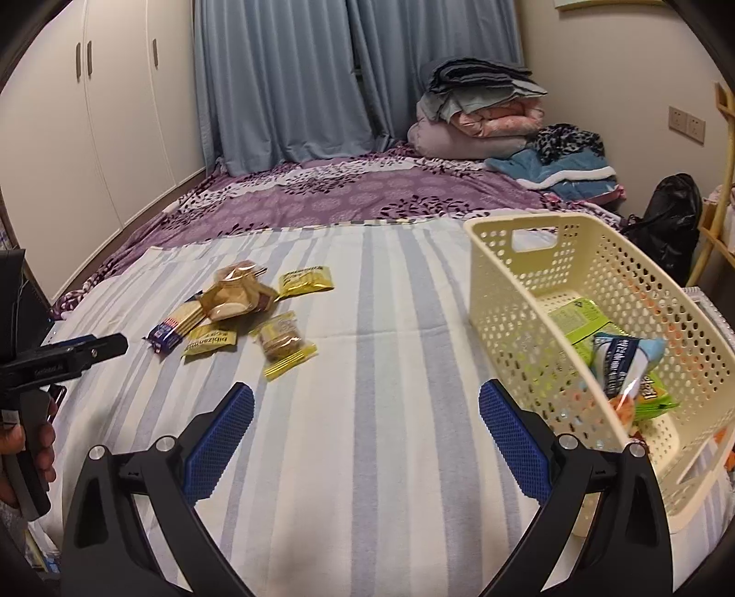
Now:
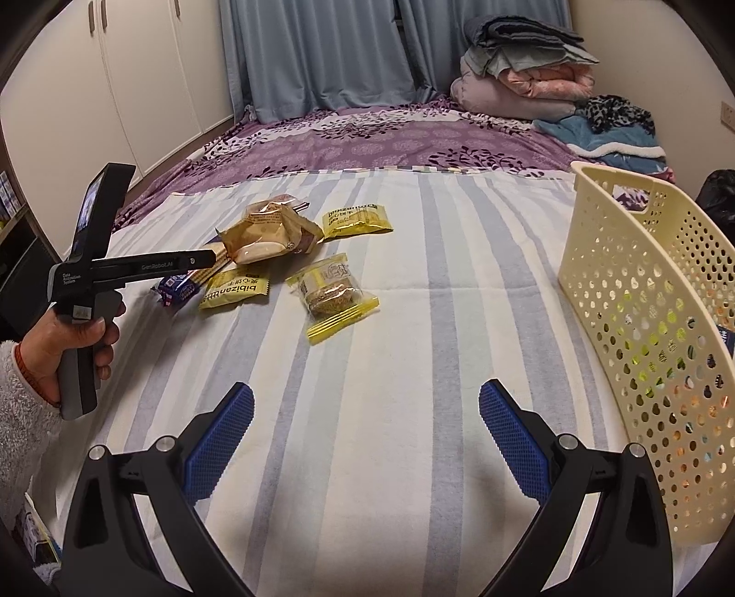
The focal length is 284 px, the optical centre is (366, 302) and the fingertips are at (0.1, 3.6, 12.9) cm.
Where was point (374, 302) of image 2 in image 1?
[313, 348]
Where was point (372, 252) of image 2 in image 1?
[316, 308]
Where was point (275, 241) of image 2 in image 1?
[239, 302]
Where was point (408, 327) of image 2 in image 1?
[338, 365]
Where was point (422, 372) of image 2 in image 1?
[347, 398]
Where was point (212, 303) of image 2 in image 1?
[193, 351]
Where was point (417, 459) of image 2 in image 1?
[342, 460]
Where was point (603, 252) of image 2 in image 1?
[499, 292]
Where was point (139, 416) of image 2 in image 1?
[138, 439]
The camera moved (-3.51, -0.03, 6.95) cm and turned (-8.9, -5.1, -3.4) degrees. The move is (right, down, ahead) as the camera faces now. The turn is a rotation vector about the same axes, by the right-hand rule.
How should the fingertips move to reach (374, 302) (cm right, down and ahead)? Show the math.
Same point in image 1: (313, 348)
Lens distortion: small
Corrected for the turn = (313, 348) rotated by (8.9, 5.1, 3.4) degrees = (338, 301)
Disparity in x = 338 - 374 = -36 px
Pixels from centre = 338 - 366 = -28 px
Depth = (focal length × move right - pixels from centre × move ahead) / disparity = (284 × (-3.51) - (-28) × 6.95) / (-36) = (-996.84 - (-194.6)) / (-36) = -802.24 / (-36) = 22.3 cm
Right of the camera = (x - centre x) × depth / focal length = (374 - 366) × 22.3 / 284 = 0.6 cm
Down from the camera = (y - centre y) × depth / focal length = (302 - 302) × 22.3 / 284 = 0.0 cm
Offset = (right, down, depth) - fingertips = (0.6, 0.0, 22.3) - (0.1, 3.6, 12.9) = (0.5, -3.6, 9.4) cm
Between the fingers? no
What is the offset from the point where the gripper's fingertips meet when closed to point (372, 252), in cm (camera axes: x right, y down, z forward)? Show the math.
Same point in image 1: (316, 308)
Lens distortion: small
Corrected for the turn = (316, 308) rotated by (8.9, 5.1, 3.4) degrees = (342, 262)
Disparity in x = 342 - 372 = -30 px
Pixels from centre = 342 - 366 = -24 px
Depth = (focal length × move right - pixels from centre × move ahead) / disparity = (284 × (-3.51) - (-24) × 6.95) / (-30) = (-996.84 - (-166.8)) / (-30) = -830.04 / (-30) = 27.7 cm
Right of the camera = (x - centre x) × depth / focal length = (372 - 366) × 27.7 / 284 = 0.6 cm
Down from the camera = (y - centre y) × depth / focal length = (252 - 302) × 27.7 / 284 = -4.9 cm
Offset = (right, down, depth) - fingertips = (0.6, -4.9, 27.7) - (0.1, 3.6, 12.9) = (0.5, -8.5, 14.8) cm
Between the fingers? no
